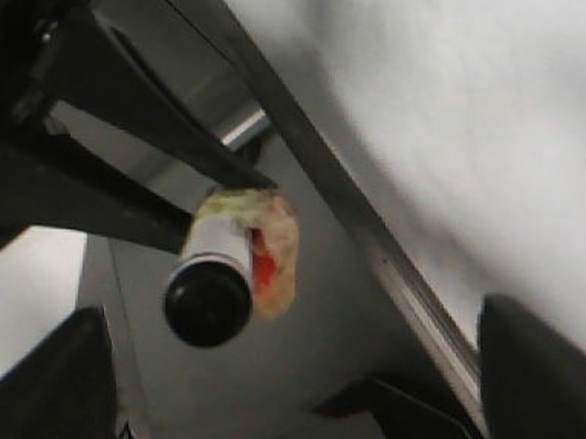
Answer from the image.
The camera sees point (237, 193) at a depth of 20 cm.
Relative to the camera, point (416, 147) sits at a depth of 26 cm.
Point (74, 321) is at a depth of 11 cm.
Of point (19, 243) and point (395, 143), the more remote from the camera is point (19, 243).
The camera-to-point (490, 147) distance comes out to 23 cm.
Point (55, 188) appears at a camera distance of 22 cm.
